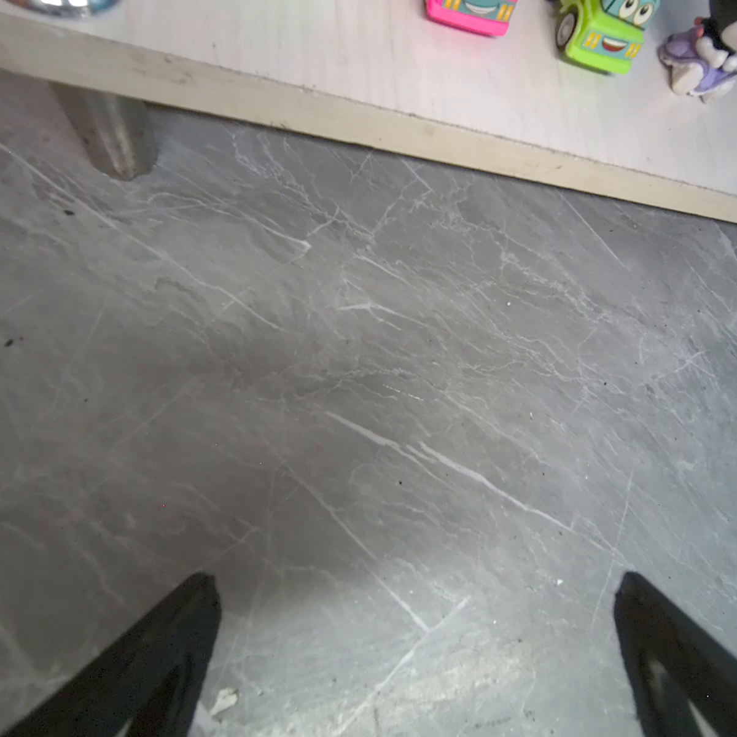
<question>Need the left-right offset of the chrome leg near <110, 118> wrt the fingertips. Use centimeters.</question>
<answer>My estimate is 9.4 centimeters left.</answer>
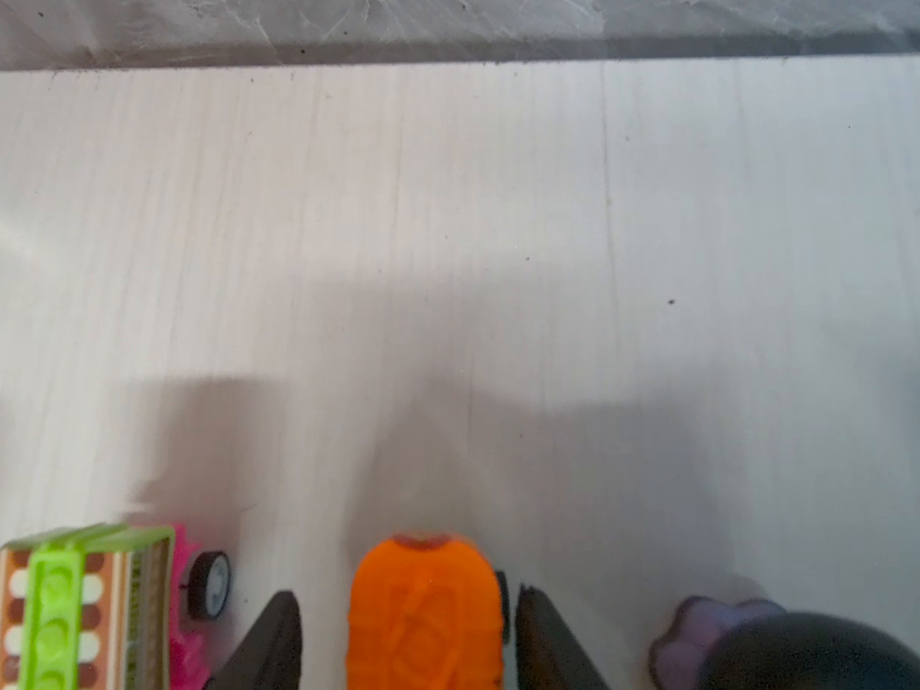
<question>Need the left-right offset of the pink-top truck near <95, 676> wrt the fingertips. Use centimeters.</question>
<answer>My estimate is 5.1 centimeters left.</answer>
